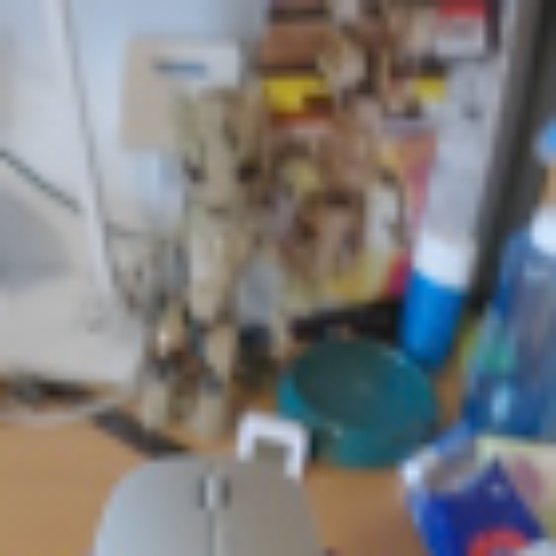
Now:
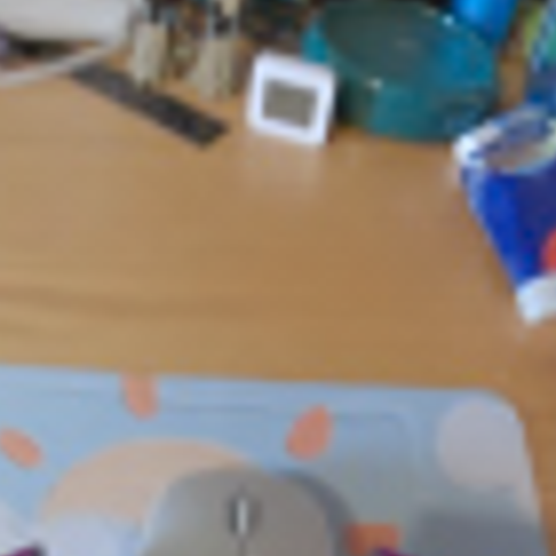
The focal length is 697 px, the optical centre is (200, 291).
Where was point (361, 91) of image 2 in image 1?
[327, 439]
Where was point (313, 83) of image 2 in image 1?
[290, 438]
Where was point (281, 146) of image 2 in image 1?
hidden
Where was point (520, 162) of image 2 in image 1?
[453, 482]
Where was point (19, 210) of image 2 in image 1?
[62, 541]
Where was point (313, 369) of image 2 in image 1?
out of view
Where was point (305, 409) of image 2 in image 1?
out of view
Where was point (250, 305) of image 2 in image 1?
out of view
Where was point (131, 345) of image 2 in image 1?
out of view
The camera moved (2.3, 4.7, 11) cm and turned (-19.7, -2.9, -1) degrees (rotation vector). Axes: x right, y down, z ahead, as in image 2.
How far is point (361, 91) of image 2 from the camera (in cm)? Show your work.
Same point in image 1: (327, 439)
Lens distortion: too large to triangulate
Depth by eye: about 36.4 cm
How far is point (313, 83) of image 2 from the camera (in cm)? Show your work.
Same point in image 1: (290, 438)
Lens distortion: too large to triangulate
Depth by eye: about 34.7 cm
